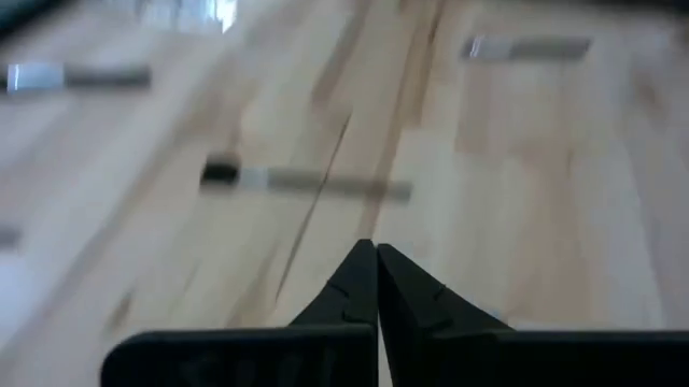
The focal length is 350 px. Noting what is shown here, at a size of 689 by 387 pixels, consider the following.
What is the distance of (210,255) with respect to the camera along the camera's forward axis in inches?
8.49

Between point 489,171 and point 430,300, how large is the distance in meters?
0.215

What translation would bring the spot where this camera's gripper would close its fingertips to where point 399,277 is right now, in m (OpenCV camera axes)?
(0.002, 0.000, -0.030)

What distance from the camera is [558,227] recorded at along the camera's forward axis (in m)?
0.234

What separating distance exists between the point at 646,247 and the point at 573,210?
0.048 meters

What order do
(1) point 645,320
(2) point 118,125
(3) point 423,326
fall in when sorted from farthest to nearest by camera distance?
(2) point 118,125 → (1) point 645,320 → (3) point 423,326

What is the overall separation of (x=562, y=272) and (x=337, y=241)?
141 millimetres

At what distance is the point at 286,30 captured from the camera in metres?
0.364

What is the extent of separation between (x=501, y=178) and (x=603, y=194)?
74 millimetres

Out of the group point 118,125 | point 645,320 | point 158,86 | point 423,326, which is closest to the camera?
point 423,326

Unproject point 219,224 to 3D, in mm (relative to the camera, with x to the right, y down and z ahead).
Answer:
(-85, 18, 229)

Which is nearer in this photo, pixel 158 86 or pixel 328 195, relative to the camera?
pixel 328 195

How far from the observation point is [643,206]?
0.245 metres

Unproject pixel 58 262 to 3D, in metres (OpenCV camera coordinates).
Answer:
(-0.177, 0.041, 0.211)

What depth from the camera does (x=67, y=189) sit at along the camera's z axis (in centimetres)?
24.2

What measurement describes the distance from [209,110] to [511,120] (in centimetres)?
25.5

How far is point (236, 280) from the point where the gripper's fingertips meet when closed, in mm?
128

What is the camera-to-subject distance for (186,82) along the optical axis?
31.4 centimetres

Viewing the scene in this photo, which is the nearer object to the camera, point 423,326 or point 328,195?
point 423,326

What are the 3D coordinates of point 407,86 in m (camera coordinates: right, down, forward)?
(0.054, -0.100, 0.315)

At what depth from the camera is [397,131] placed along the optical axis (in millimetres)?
281

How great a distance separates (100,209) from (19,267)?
53mm

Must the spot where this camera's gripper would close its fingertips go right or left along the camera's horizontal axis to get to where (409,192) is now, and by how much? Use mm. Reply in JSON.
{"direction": "right", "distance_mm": 34}

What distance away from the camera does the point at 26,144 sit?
0.873 feet

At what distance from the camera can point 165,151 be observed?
10.43 inches

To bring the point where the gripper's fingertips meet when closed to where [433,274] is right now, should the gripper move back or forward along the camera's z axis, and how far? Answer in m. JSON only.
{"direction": "forward", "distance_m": 0.102}

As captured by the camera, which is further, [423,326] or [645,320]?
[645,320]
